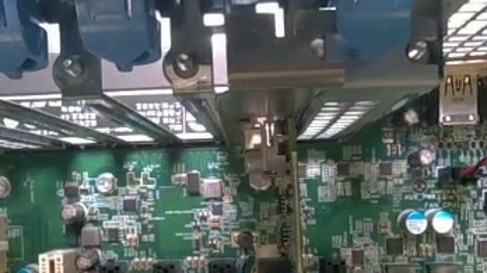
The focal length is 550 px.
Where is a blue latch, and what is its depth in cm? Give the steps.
Pixel: (119, 20)
Opposite edges: (80, 33), (157, 24)
Span in pixels = √((157 − 80)² + (33 − 24)²) = 78 px
Actual span ≈ 1.2 cm
Distance from the camera = focal length × actual span ÷ span in pixels = 550 × 1.2 ÷ 78 = 8.5 cm
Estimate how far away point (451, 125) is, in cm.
20.2
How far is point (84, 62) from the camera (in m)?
0.099
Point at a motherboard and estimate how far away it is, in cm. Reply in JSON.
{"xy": [189, 202], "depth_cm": 20.9}
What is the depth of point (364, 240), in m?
0.206
